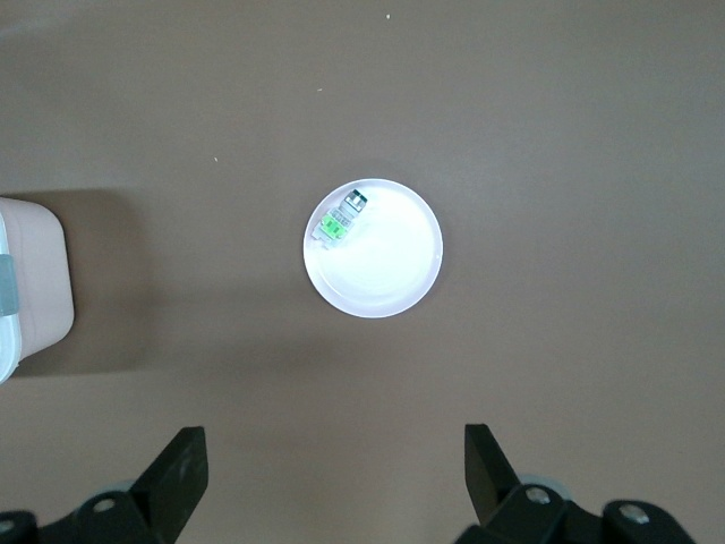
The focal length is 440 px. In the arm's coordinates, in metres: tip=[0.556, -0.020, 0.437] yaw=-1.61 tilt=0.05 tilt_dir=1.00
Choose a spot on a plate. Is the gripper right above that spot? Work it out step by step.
Plate: at (383, 266)
Going straight down, the gripper lands at: (366, 287)
Gap right in the image ≈ 0.023 m
Gap up in the image ≈ 0.029 m
Image right, in the arm's axes = (cos(yaw), sin(yaw)) = (cos(-1.61), sin(-1.61)) = (-0.039, -0.999)
Image up, in the arm's axes = (-sin(yaw), cos(yaw)) = (0.999, -0.039)
Move = gap right * image right + gap up * image up = 0.023 * (-0.039, -0.999) + 0.029 * (0.999, -0.039) = (0.028, -0.024) m
Goal = tip + move = (0.556, -0.020) + (0.028, -0.024) = (0.584, -0.044) m
Distance to move = sqrt(0.028^2 + (-0.024)^2) = 0.037 m
Lined up (within 0.02 m)? 0.037 >= 0.02, so no
